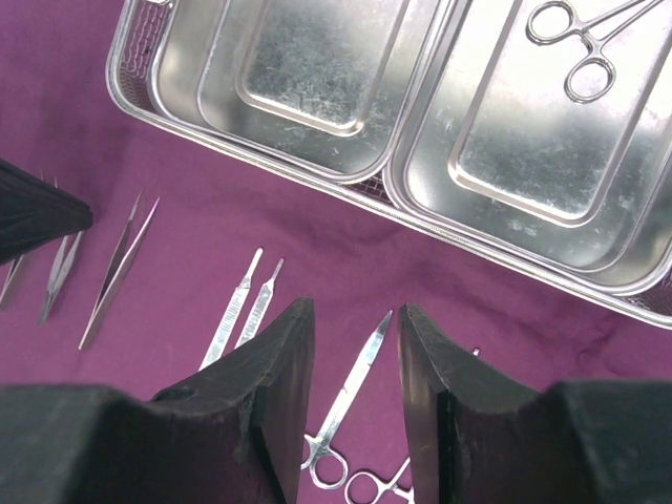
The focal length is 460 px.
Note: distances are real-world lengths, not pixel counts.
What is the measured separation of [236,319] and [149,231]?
92 mm

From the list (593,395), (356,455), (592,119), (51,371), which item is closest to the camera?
(593,395)

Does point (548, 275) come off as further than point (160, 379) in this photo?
No

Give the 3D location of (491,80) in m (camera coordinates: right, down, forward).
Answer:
(0.097, -0.107, 0.278)

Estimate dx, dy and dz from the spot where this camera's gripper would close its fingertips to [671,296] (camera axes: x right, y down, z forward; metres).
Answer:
(0.160, 0.002, 0.064)

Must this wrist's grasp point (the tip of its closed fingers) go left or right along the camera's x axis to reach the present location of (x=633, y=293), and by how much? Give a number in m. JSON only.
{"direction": "right", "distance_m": 0.146}

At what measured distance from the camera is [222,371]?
8.9cm

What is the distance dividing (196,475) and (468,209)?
0.851 ft

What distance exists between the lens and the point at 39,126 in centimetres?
35.8

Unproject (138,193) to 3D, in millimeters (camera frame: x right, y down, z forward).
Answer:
(-144, -43, 341)

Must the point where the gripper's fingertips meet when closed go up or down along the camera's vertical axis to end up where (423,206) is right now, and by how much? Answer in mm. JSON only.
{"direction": "up", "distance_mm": 50}

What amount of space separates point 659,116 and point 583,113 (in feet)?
0.140

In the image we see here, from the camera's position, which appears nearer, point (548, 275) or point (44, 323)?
point (548, 275)

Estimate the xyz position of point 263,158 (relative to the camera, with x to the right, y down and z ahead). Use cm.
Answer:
(-3.9, -5.1, 25.2)

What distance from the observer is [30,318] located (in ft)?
1.203

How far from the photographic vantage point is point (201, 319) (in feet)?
1.096

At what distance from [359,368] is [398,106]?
17.5 centimetres

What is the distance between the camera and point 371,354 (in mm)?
306

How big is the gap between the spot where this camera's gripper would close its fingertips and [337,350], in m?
0.169

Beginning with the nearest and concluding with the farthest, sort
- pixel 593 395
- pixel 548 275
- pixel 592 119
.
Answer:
pixel 593 395 → pixel 548 275 → pixel 592 119

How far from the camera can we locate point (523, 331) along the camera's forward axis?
283 millimetres

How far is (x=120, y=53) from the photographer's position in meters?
0.265

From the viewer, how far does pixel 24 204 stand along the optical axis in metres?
0.290

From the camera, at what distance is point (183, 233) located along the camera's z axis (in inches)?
13.15

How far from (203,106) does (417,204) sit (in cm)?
16.4

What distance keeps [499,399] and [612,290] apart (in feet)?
0.616

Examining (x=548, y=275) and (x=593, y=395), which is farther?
(x=548, y=275)
